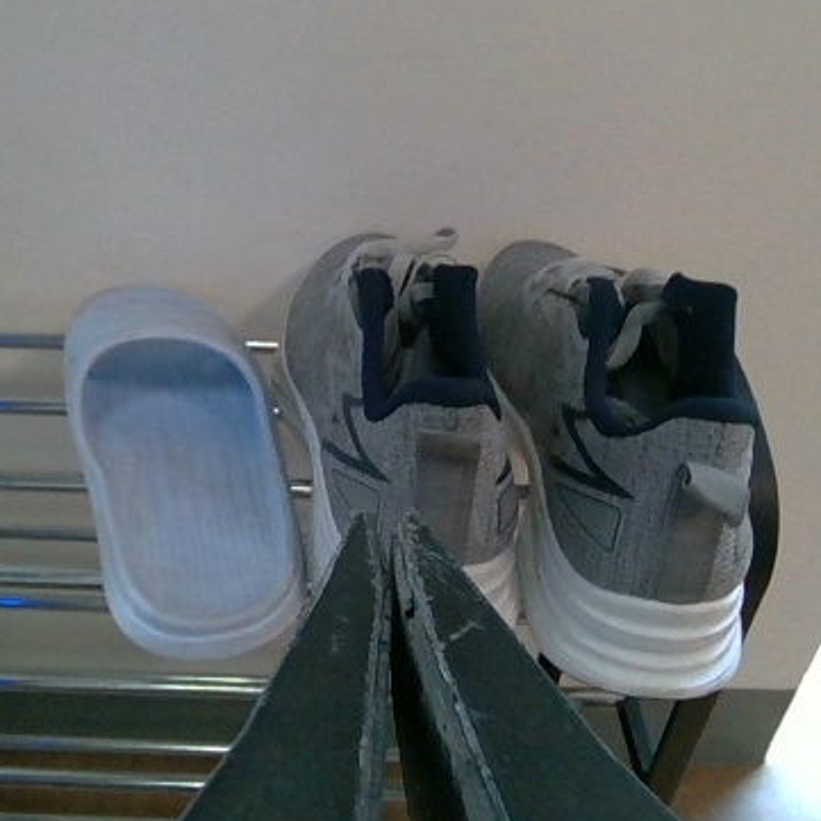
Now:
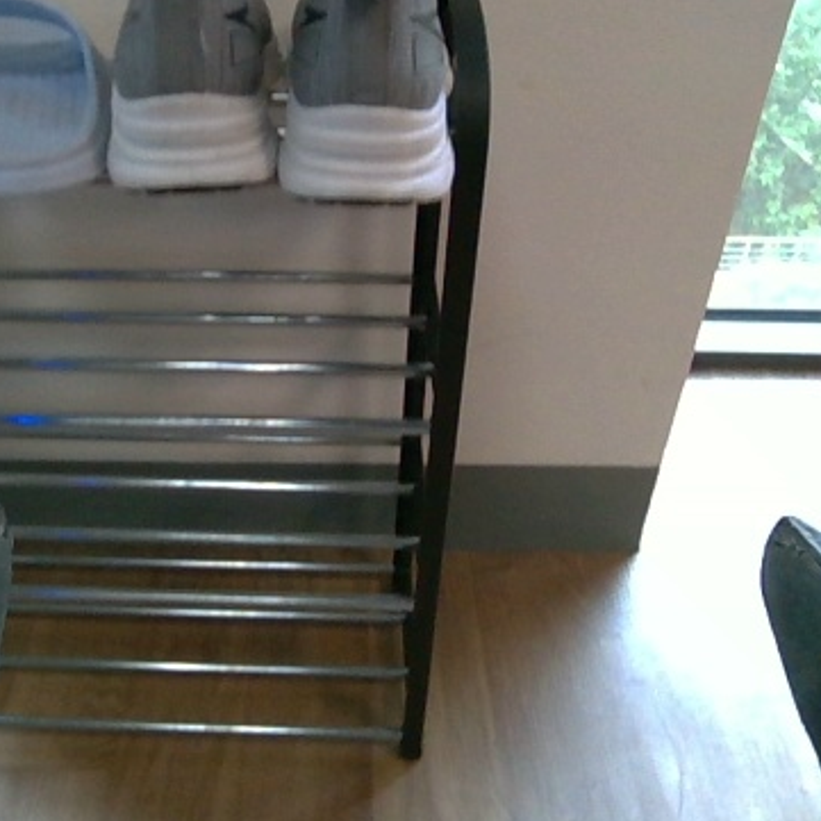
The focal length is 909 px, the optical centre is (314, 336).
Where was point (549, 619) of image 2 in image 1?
hidden
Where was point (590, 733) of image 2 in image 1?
hidden
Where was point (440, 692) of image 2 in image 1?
hidden
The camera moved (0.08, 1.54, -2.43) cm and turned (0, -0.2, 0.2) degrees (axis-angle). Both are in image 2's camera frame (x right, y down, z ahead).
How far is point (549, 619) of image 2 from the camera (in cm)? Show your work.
Match in image 1: hidden, so can't triangulate
Depth by eye ≈ 86.6 cm
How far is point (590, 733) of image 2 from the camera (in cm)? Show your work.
Match in image 1: hidden, so can't triangulate
Depth by eye ≈ 76.7 cm
